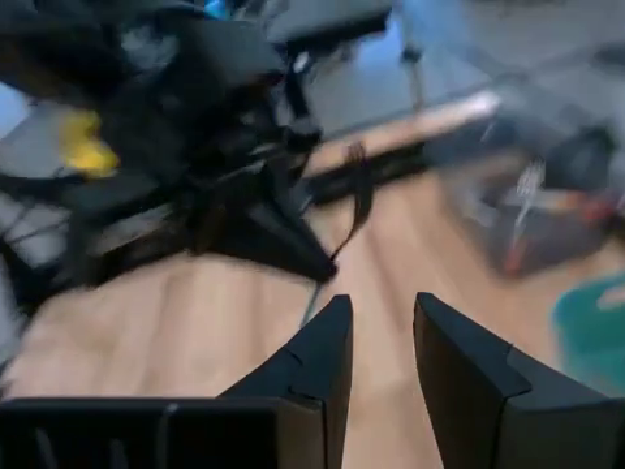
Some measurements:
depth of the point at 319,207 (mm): 614
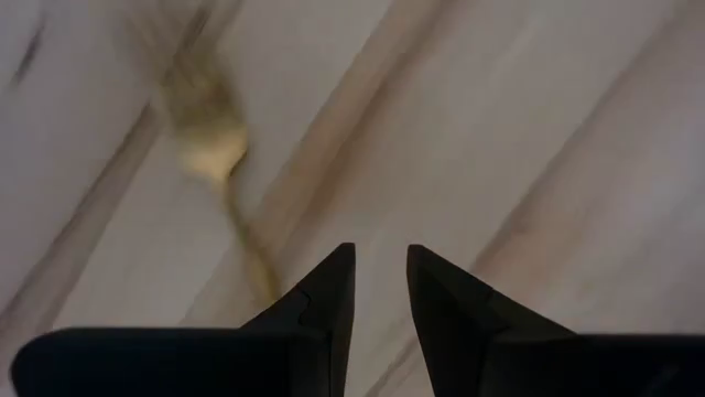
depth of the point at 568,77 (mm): 142
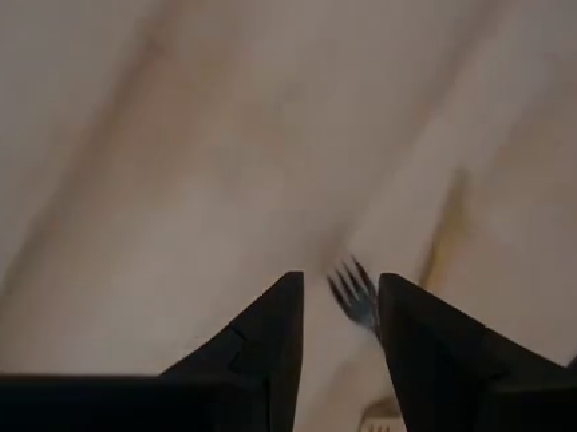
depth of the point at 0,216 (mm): 210
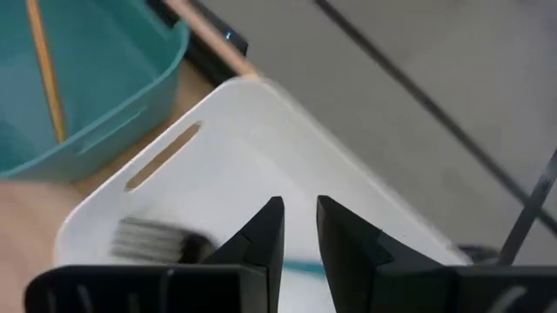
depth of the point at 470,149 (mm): 1338
